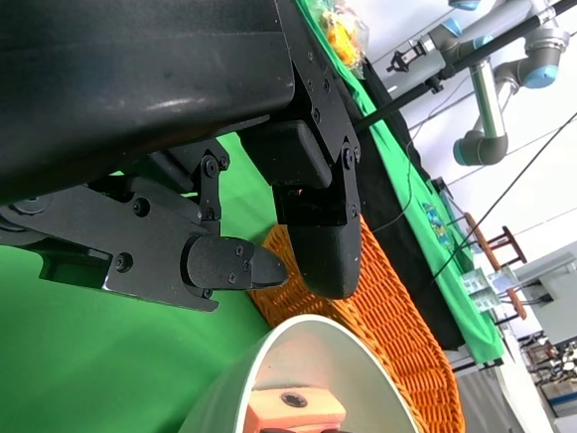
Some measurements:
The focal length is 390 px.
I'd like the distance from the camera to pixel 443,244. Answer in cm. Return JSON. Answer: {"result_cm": 99.4}
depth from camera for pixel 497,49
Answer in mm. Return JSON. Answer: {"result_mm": 794}
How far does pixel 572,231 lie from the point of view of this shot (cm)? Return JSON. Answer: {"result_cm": 176.5}
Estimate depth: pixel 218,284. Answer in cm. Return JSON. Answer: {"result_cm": 12.9}
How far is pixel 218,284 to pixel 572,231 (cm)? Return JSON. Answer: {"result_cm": 212.8}
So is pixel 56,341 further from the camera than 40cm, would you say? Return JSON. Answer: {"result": false}
